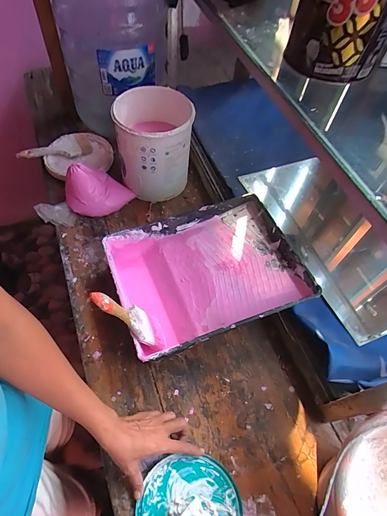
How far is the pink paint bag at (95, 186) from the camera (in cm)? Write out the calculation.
Edges: (66, 172), (135, 198)
True span ≈ 17.8 cm
Span in the image = √((135 - 66)² + (198 - 172)²) = 74 px
Focal length ≈ 300 px
Distance from the camera = focal length · true span / span in the image = 300 · 17.8 / 74 = 72.2 cm
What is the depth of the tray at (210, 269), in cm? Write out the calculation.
Edges: (119, 300), (290, 246)
True span ≈ 36.8 cm
Span in the image = √((290 - 119)² + (300 - 246)²) = 179 px
Distance from the camera = focal length · true span / span in the image = 300 · 36.8 / 179 = 61.7 cm
